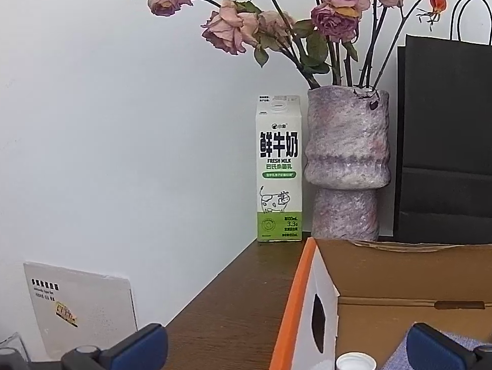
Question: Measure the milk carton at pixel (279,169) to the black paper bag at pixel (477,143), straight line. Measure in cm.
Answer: I'd say 30.1 centimetres.

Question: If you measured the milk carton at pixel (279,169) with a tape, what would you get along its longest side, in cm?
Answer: I make the milk carton at pixel (279,169) about 23.2 centimetres.

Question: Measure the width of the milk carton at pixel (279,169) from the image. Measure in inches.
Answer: Probably around 2.7 inches.

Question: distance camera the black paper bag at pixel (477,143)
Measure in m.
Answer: That's 0.482 metres.

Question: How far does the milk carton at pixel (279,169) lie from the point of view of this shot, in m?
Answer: 0.573 metres, roughly.

